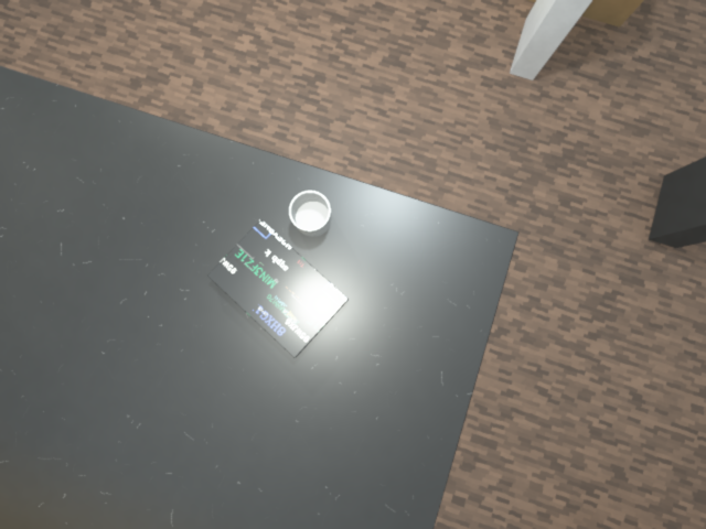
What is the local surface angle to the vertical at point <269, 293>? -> ~90°.
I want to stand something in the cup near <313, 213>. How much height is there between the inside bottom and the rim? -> ~44 millimeters.
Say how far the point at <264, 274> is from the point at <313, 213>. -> ~122 millimeters.
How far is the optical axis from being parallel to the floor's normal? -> ~7°.
